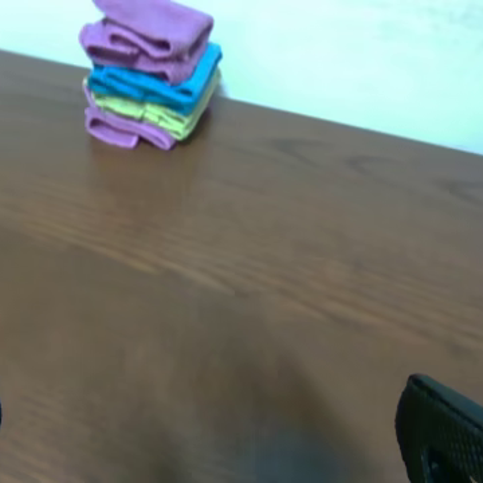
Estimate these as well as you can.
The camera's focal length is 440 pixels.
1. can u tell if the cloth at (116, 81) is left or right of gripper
Left
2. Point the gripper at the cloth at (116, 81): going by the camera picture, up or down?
Up
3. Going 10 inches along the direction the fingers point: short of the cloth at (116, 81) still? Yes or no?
Yes
